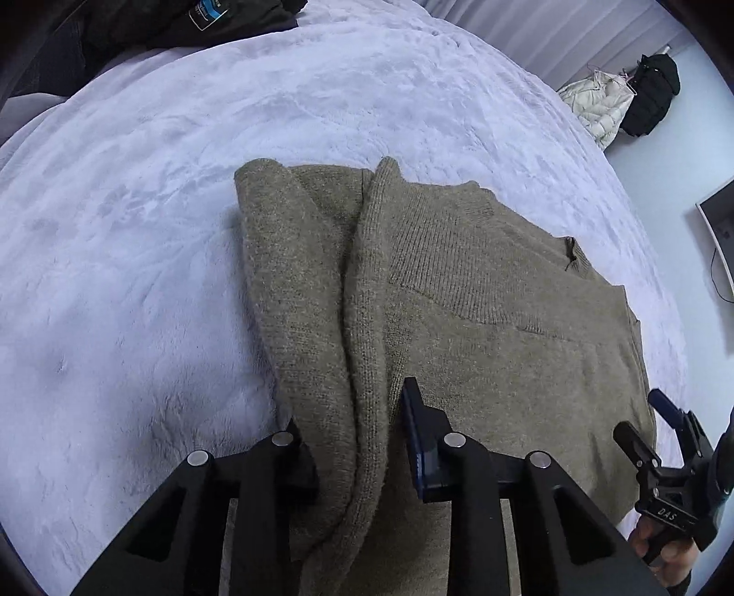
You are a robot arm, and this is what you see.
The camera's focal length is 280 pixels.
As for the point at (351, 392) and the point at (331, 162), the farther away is the point at (331, 162).
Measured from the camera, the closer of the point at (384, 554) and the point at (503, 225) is the point at (384, 554).
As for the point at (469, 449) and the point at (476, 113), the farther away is the point at (476, 113).
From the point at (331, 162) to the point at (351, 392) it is 0.140m.
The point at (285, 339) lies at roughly 0.091m from the camera.
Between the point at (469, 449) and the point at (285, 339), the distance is 0.068m.
